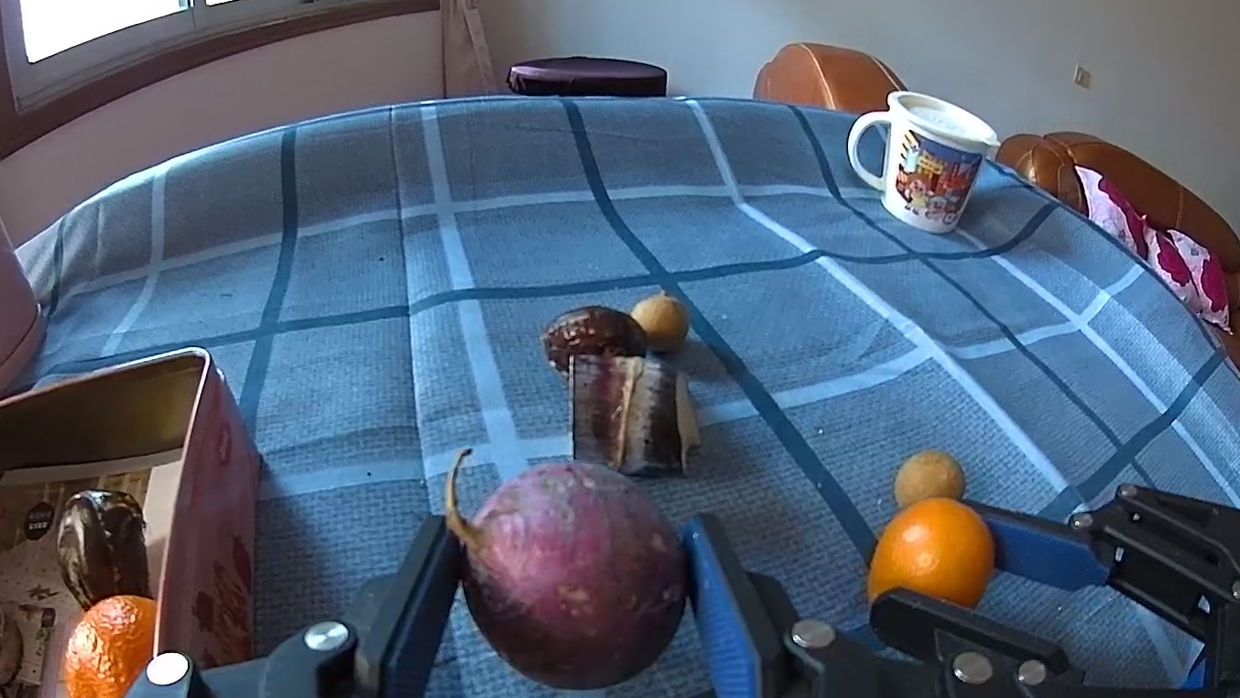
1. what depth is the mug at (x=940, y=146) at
Relative to the camera, the mug at (x=940, y=146) sits at a depth of 32.6 centimetres.
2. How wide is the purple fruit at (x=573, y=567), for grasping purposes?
From the image, the width of the purple fruit at (x=573, y=567) is estimated at 4.4 centimetres.
